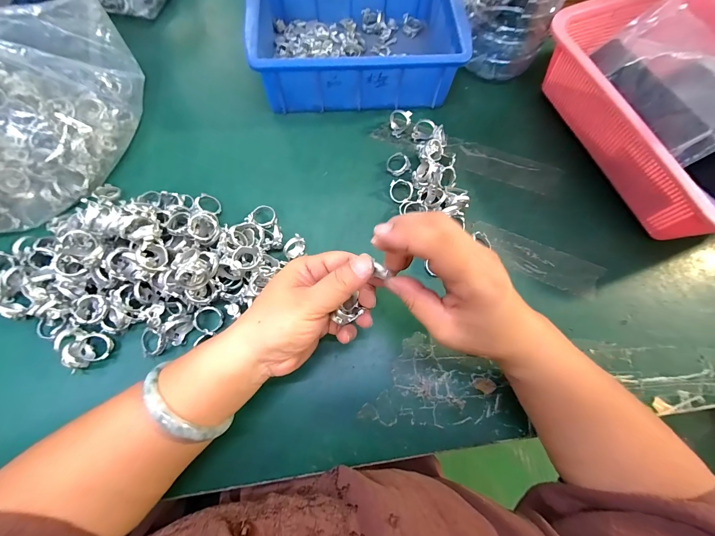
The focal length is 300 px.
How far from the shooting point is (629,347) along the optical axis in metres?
0.302

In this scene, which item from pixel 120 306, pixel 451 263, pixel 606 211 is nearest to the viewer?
pixel 451 263

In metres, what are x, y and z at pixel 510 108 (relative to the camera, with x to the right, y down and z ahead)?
(0.199, -0.208, 0.395)

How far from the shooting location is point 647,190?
1.019ft

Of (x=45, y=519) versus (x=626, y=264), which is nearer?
(x=45, y=519)

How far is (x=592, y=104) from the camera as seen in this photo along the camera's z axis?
12.91 inches

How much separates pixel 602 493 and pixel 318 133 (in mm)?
433

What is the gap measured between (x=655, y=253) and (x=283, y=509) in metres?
0.440

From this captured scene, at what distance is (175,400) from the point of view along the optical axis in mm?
196

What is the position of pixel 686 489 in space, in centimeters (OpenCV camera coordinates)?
(21.8, 14.7, 20.1)

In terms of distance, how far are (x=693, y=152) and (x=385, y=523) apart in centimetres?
44.0

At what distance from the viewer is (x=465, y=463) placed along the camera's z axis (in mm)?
861

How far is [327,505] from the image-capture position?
0.202 meters

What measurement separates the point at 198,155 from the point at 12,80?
0.607ft

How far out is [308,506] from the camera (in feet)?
0.659

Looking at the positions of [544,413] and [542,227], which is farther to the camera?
[542,227]

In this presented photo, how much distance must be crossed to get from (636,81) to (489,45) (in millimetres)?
179

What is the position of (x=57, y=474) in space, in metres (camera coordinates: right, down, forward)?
(-0.183, 0.126, 0.185)

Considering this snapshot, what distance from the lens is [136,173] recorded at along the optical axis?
0.347 m

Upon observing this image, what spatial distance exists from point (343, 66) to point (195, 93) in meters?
0.206

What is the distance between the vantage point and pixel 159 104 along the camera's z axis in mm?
380

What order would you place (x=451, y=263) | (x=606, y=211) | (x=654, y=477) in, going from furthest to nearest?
(x=606, y=211) > (x=654, y=477) > (x=451, y=263)

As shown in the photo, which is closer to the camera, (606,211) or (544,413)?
(544,413)
